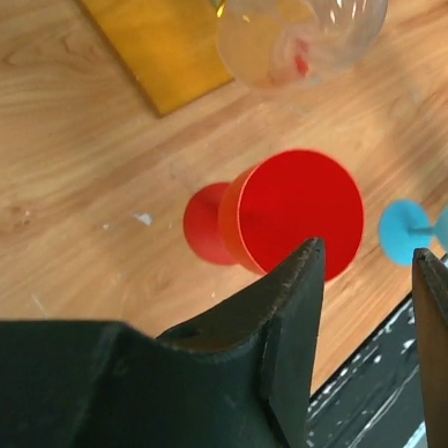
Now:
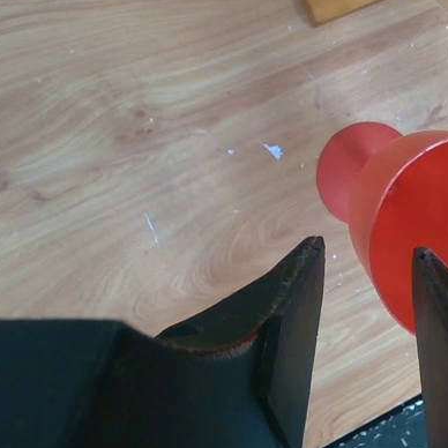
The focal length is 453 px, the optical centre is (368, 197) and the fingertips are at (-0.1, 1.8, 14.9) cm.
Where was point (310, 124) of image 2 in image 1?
[170, 192]
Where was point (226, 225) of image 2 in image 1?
[113, 289]
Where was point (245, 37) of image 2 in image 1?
[103, 134]
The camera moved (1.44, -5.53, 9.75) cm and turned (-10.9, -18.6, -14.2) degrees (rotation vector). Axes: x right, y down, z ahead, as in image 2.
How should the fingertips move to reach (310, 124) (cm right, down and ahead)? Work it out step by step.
Match in image 1: (170, 192)
Lens distortion: small
Corrected for the turn = (170, 192) rotated by (10.9, 18.6, 14.2) degrees = (341, 80)
Disparity in y = 80 - 124 = -44 px
Pixels from centre = 80 - 197 = -117 px
Depth = (focal length × move down - pixels from centre × move ahead) / disparity = (453 × (-5.53) - (-117) × 9.75) / (-44) = (-2505.09 - (-1140.75)) / (-44) = -1364.34 / (-44) = 31.0 cm
Right of the camera = (x - centre x) × depth / focal length = (310 - 368) × 31.0 / 453 = -4.0 cm
Down from the camera = (y - centre y) × depth / focal length = (124 - 197) × 31.0 / 453 = -5.0 cm
Offset = (right, down, depth) - fingertips = (-4.0, -5.0, 31.0) - (-0.1, 1.8, 14.9) = (-3.9, -6.8, 16.1) cm
If I closed now, would that point be between the fingertips? no
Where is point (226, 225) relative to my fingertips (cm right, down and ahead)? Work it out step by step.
Match in image 1: (113, 289)
Lens distortion: small
Corrected for the turn = (113, 289) rotated by (10.9, 18.6, 14.2) degrees = (280, 156)
Disparity in y = 156 - 225 = -69 px
Pixels from centre = 156 - 197 = -41 px
Depth = (focal length × move down - pixels from centre × move ahead) / disparity = (453 × (-5.53) - (-41) × 9.75) / (-69) = (-2505.09 - (-399.75)) / (-69) = -2105.34 / (-69) = 30.5 cm
Right of the camera = (x - centre x) × depth / focal length = (226 - 368) × 30.5 / 453 = -9.6 cm
Down from the camera = (y - centre y) × depth / focal length = (225 - 197) × 30.5 / 453 = 1.9 cm
Offset = (right, down, depth) - fingertips = (-9.6, 1.9, 30.5) - (-0.1, 1.8, 14.9) = (-9.5, 0.1, 15.6) cm
If I closed now, would that point be between the fingertips? no
